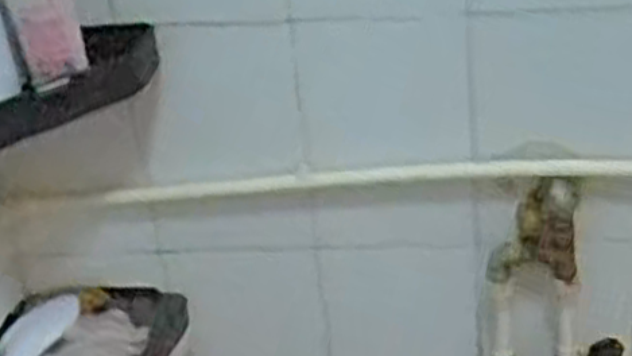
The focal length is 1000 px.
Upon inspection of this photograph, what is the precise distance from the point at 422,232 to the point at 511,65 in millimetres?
230

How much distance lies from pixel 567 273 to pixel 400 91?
0.309 meters

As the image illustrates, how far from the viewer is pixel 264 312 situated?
4.239ft

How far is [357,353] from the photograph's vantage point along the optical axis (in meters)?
1.309

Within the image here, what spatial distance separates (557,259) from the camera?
1.158 m

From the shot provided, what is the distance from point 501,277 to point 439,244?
0.277 feet

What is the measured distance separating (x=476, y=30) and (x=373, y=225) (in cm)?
26.1

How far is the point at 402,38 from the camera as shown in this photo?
3.862ft

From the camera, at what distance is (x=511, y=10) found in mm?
1082

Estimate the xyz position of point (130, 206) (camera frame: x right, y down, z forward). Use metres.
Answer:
(-0.217, 0.033, 1.196)

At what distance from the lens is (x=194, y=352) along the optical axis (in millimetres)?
1340

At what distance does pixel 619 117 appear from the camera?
1.293 meters

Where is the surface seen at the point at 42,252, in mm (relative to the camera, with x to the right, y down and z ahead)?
(-331, 90, 1253)

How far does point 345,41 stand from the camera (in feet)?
3.821

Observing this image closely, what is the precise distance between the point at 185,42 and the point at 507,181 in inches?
15.81

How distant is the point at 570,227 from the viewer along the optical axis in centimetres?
114.9

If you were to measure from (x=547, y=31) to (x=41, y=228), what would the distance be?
64.3 cm

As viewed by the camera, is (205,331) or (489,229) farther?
(205,331)

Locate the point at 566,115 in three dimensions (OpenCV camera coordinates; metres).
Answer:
(0.328, -0.082, 1.284)

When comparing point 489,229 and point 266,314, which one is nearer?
point 489,229
